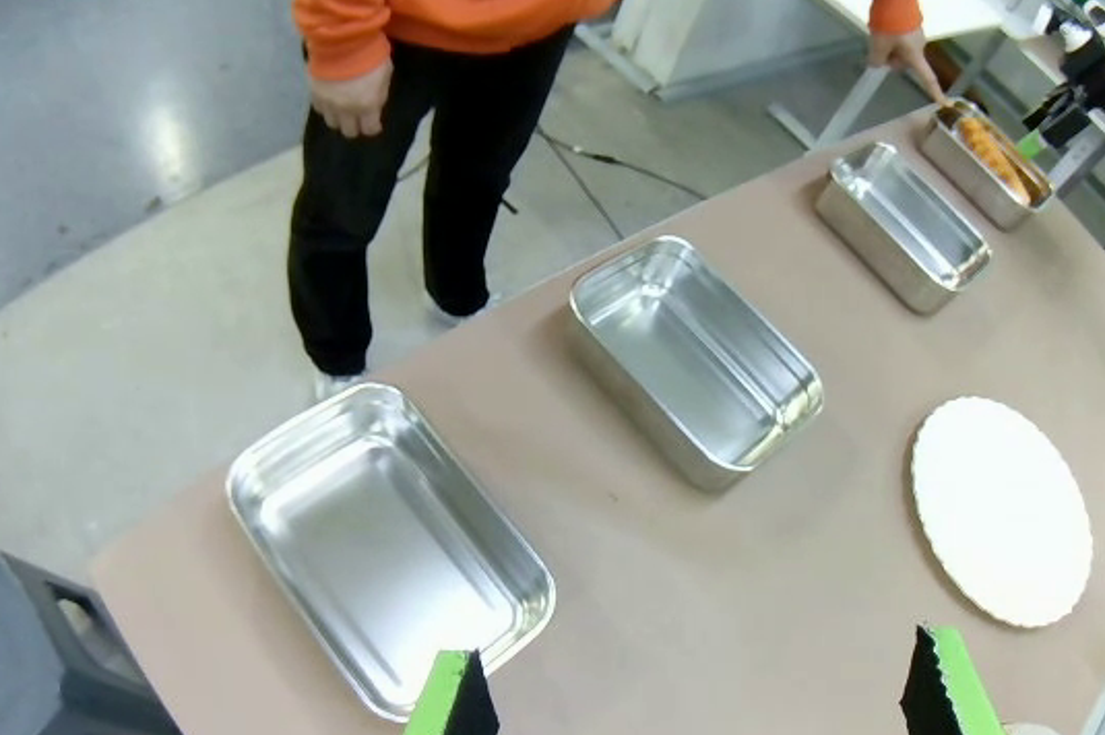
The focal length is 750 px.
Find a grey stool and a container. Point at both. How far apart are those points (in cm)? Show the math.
Grey stool: pixel (75, 725), depth: about 67.1 cm
Container: pixel (709, 380), depth: about 59.2 cm
Offset across the image: about 82.3 cm
Depth offset = 67.1 - 59.2 = 7.9 cm
Total distance = sqrt(offset across the image^2 + depth offset^2) = sqrt(82.3^2 + 7.9^2) = 82.7 cm
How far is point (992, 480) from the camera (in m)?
0.64
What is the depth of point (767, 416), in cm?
59.4
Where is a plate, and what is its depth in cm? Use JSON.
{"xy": [1002, 510], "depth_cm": 63.3}
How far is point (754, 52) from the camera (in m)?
2.15
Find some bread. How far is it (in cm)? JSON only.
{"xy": [975, 133], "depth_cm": 85.7}
